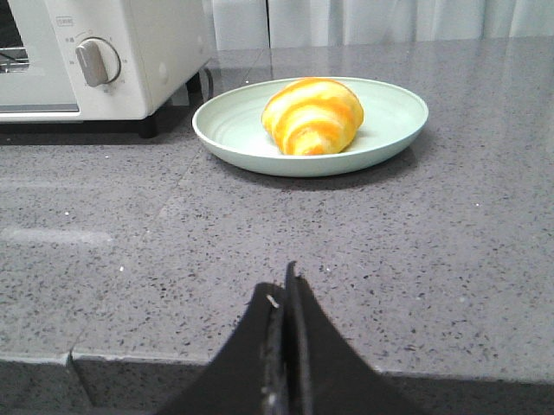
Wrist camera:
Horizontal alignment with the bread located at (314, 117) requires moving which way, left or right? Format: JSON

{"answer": "right"}

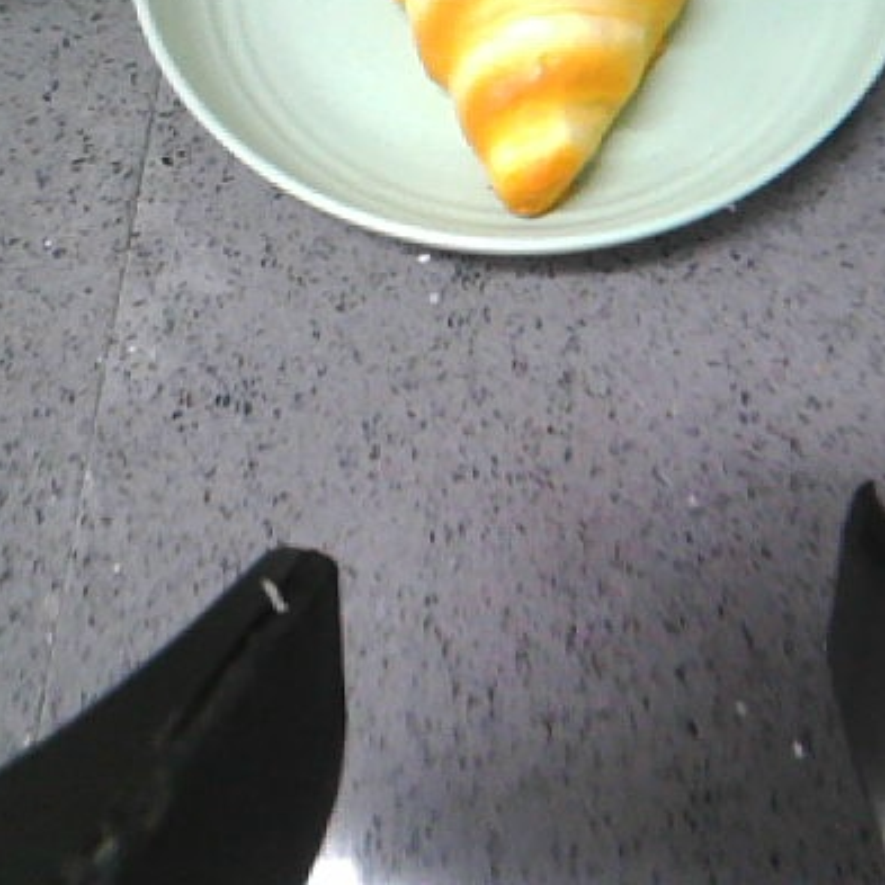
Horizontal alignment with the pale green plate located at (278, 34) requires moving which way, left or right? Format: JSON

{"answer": "left"}

